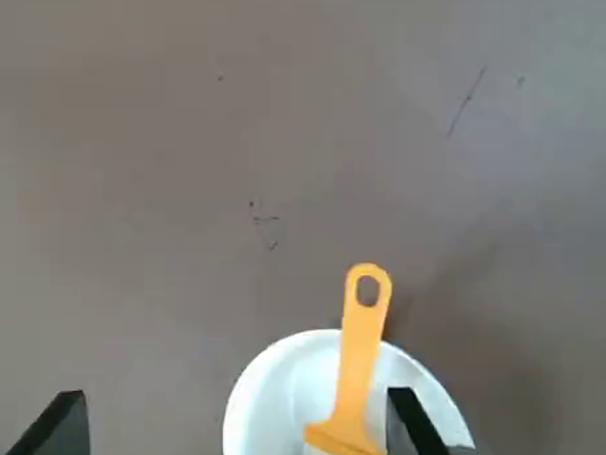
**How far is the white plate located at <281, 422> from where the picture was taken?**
27.4 cm

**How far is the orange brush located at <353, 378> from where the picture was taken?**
24.6 cm

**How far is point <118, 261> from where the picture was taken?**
33.6 cm

